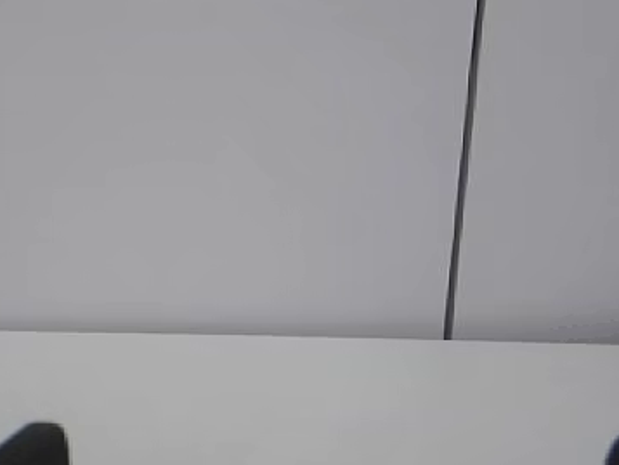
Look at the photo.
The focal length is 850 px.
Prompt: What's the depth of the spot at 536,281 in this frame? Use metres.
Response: 0.688 m.

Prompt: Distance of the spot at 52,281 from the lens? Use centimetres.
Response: 68.5 cm.

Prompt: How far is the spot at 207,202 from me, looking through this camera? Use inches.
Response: 25.8 in.

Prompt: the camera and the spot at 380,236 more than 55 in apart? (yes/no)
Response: No.

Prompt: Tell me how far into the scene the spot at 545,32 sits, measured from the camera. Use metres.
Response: 0.603 m.

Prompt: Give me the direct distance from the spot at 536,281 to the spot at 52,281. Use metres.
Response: 0.389 m.

